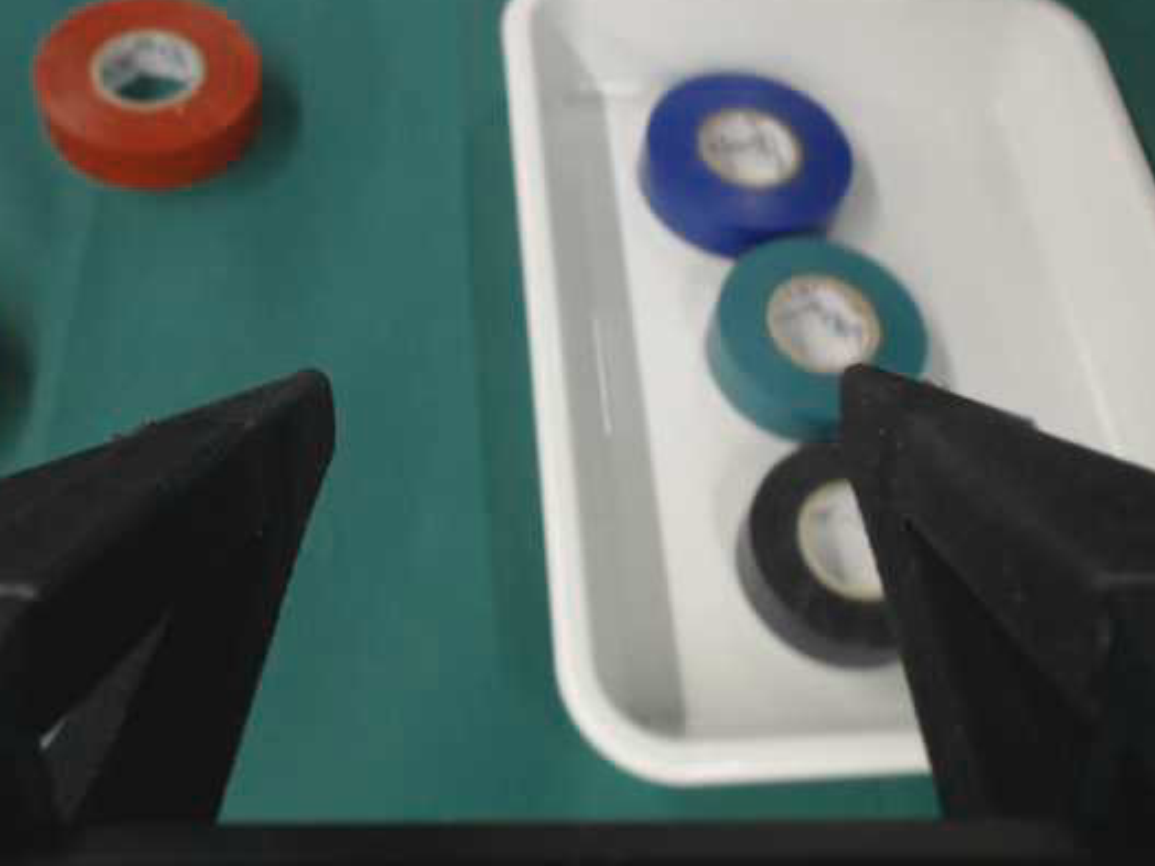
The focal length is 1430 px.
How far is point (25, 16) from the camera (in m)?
0.505
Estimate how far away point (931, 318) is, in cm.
49.4
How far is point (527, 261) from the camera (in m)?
0.427
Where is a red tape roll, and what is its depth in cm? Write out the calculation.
Location: (146, 82)
Edges: (36, 91), (258, 91)
Apparent span = 258 - 36 = 222 px
Physical span ≈ 7.0 cm
Distance from the camera = focal length × physical span / apparent span = 1430 × 7.0 / 222 = 45.1 cm
